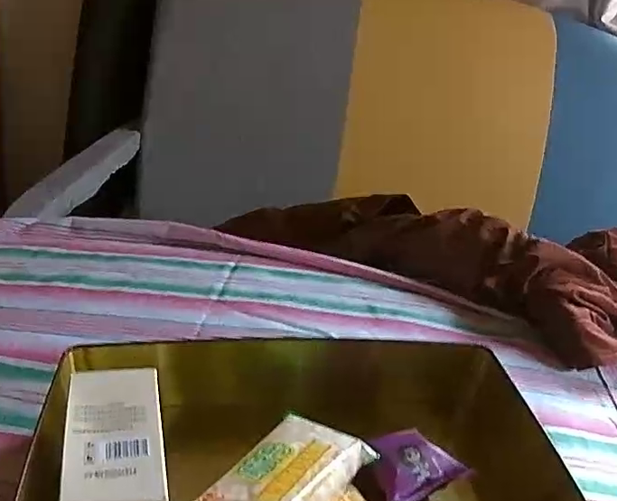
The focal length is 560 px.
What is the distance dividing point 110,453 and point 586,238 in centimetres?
79.2

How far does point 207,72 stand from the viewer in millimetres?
1006

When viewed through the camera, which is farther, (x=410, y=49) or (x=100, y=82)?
(x=100, y=82)

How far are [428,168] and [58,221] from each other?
658 millimetres

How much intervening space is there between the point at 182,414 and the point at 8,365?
14.9cm

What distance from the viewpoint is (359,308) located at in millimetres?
483

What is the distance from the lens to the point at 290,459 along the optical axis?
25.8 cm

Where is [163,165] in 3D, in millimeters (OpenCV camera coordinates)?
(-275, -172, 1046)

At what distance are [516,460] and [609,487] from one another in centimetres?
9.3

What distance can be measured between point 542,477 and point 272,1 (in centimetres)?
95.0

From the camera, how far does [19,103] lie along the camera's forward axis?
4.235ft

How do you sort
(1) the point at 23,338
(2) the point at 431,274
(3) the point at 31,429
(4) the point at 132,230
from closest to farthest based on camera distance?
(3) the point at 31,429
(1) the point at 23,338
(2) the point at 431,274
(4) the point at 132,230

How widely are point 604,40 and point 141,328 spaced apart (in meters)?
1.051

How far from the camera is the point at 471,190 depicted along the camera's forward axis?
3.324 ft

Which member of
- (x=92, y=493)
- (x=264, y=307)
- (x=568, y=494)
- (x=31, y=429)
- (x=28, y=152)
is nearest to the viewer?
(x=92, y=493)

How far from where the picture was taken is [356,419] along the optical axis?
35.3cm

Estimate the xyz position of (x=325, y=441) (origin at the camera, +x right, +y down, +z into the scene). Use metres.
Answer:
(0.009, 0.100, 0.278)

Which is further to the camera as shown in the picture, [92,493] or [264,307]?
[264,307]

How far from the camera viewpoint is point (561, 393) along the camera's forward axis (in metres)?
0.413

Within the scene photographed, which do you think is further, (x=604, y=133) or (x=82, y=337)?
(x=604, y=133)

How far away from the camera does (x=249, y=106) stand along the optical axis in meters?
1.011

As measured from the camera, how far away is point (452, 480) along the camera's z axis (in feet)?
0.936

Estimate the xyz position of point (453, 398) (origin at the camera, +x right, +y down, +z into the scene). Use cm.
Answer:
(10.2, 9.9, 36.6)
